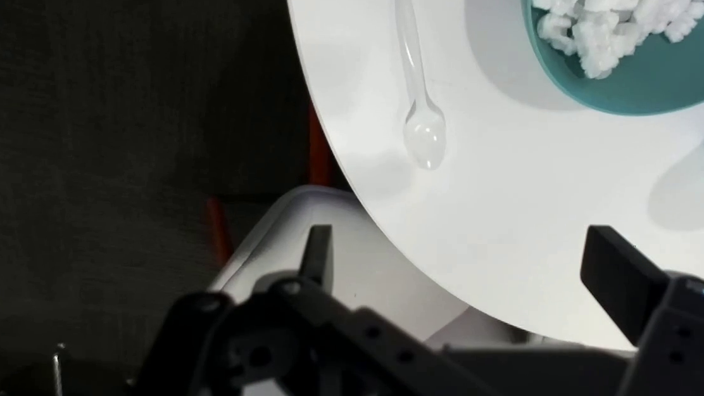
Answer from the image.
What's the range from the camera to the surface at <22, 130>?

115.3 centimeters

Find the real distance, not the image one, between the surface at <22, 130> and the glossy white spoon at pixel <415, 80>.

117.2 centimeters

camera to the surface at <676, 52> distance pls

30.1 centimeters

